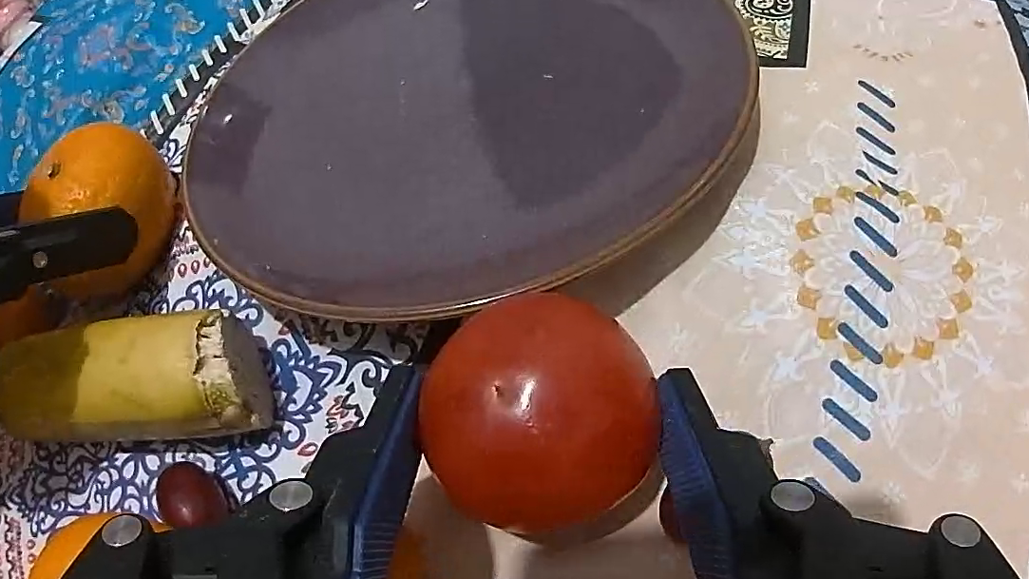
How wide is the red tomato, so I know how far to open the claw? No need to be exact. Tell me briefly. 5 cm wide.
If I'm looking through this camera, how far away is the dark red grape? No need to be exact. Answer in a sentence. I'd estimate 12 cm.
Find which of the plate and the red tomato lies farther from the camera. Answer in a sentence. The plate sits farther back.
